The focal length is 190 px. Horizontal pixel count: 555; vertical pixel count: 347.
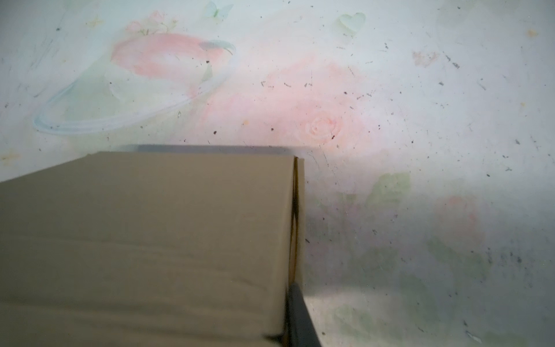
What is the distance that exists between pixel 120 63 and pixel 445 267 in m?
0.448

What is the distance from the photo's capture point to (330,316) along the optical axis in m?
0.166

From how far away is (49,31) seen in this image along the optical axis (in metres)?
0.310

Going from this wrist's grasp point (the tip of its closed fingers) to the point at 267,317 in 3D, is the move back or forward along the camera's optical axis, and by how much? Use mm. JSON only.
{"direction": "back", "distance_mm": 20}

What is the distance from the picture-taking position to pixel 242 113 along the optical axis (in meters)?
0.235

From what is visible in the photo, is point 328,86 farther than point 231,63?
No

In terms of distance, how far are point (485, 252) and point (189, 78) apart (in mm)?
364

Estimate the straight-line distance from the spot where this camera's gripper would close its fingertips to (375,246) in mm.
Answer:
122

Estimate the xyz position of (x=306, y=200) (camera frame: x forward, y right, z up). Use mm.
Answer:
(197, 24, -18)

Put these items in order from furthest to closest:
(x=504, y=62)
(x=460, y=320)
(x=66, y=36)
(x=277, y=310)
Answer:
(x=66, y=36) → (x=504, y=62) → (x=460, y=320) → (x=277, y=310)

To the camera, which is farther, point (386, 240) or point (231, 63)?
point (231, 63)

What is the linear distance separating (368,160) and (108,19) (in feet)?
1.428

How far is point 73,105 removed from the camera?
26.0 cm

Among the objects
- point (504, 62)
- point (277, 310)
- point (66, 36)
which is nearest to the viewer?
point (277, 310)

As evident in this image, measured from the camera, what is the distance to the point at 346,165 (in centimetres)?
20.5

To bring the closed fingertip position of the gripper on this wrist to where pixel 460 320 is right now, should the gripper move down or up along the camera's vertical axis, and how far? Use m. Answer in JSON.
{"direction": "down", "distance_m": 0.055}

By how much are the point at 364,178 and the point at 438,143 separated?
87mm

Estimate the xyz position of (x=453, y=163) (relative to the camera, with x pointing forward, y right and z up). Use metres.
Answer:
(0.198, 0.173, 0.018)

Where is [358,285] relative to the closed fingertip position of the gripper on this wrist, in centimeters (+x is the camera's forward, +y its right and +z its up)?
(7.7, 6.7, -3.5)

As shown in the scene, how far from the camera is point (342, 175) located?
202mm

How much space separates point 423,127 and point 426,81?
0.195 ft

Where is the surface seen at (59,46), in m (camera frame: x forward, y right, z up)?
(0.297, -0.337, 0.191)

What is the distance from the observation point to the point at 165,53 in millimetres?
275

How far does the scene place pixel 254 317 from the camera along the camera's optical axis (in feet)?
0.298

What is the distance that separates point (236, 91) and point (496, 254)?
0.305 meters

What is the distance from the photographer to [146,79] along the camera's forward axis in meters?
0.263

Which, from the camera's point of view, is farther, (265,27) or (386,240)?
(265,27)
